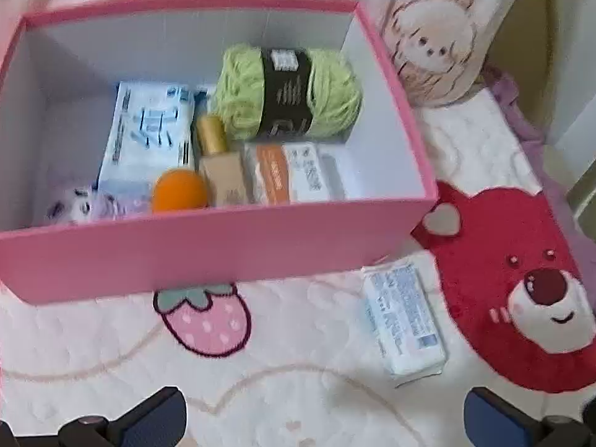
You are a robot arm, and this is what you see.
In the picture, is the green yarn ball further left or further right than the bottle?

right

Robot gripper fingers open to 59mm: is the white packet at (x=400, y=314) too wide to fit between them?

no

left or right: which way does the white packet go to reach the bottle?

left

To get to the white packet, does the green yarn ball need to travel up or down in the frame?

down

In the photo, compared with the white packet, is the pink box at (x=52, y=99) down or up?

up

